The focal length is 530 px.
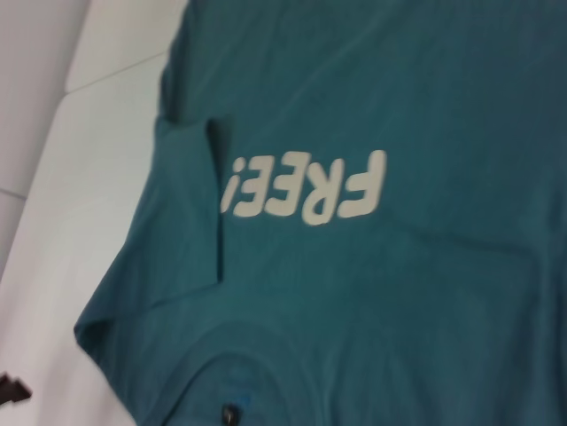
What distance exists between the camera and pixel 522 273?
0.273 metres

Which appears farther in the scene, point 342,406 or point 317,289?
point 317,289

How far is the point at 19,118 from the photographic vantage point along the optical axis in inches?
34.20

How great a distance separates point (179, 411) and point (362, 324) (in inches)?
7.65

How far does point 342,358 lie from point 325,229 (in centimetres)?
9.3

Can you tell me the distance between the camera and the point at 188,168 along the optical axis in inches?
21.16

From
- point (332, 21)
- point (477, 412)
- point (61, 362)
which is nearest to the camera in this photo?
point (477, 412)

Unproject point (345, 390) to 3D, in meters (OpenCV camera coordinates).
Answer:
(0.035, 0.110, 0.338)

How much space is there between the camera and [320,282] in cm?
37.8

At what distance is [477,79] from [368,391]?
8.01 inches

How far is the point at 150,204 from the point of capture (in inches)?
21.92

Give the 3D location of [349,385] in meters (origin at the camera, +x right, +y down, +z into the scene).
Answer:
(0.038, 0.106, 0.337)

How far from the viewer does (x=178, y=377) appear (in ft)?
1.504

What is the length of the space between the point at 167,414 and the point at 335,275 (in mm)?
201

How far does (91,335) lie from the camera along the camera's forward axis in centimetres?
54.9

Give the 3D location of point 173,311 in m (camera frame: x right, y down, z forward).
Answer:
(-0.105, 0.088, 0.490)

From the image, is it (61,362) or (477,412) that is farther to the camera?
(61,362)

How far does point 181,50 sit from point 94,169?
208mm

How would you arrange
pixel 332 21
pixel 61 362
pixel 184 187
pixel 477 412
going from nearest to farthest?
pixel 477 412
pixel 332 21
pixel 184 187
pixel 61 362

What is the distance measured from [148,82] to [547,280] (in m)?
0.545

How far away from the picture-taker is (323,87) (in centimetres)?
43.6

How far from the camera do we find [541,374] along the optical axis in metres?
0.254

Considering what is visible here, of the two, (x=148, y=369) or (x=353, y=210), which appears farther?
(x=148, y=369)
